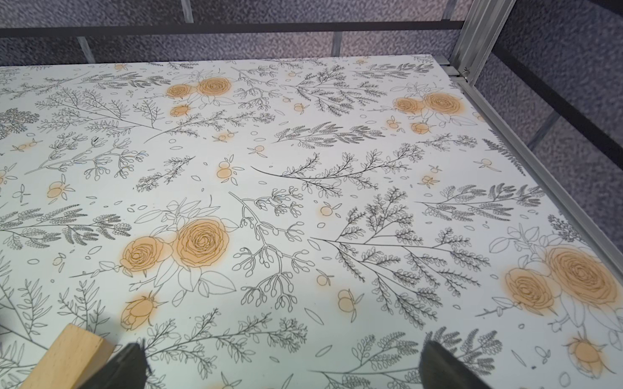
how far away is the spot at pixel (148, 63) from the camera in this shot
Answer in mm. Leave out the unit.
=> 363
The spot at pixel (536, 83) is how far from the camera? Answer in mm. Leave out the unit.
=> 365
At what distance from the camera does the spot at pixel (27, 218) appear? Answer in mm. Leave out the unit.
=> 196
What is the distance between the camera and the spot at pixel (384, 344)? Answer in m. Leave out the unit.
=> 0.169
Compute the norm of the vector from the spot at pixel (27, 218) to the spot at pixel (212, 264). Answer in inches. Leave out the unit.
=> 6.2
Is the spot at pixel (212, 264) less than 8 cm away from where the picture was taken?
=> No.
